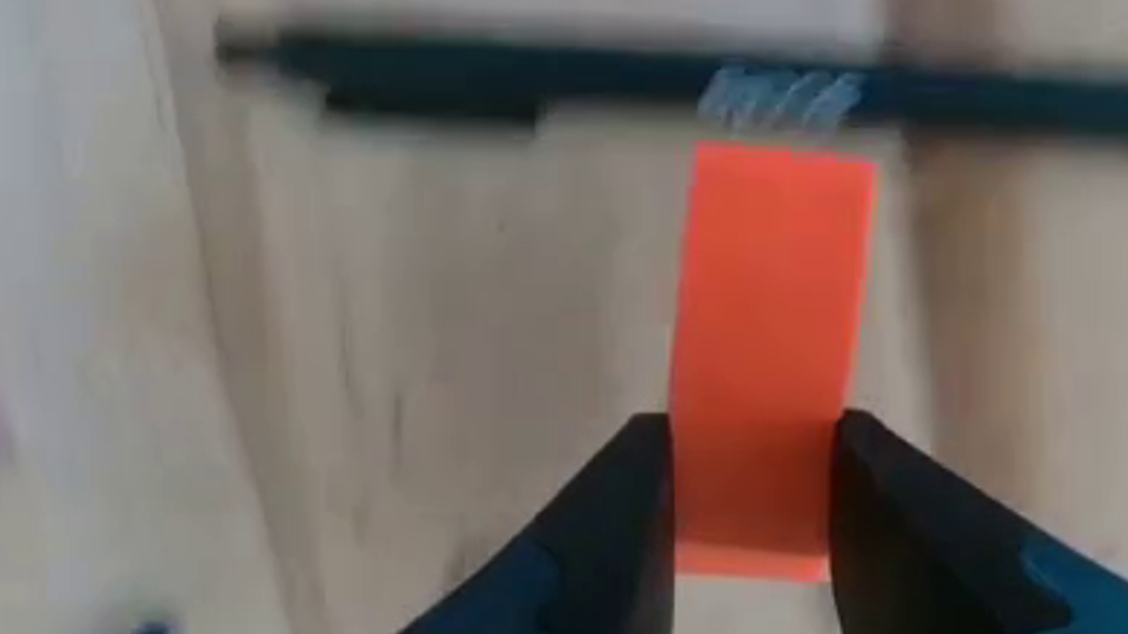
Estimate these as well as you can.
Which side of the photo is the red eraser not on, right or left? Answer in JSON.
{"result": "left"}

A hand reaching in from which edge of the photo is less likely to knock the red eraser, left or right? Answer in JSON.
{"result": "left"}

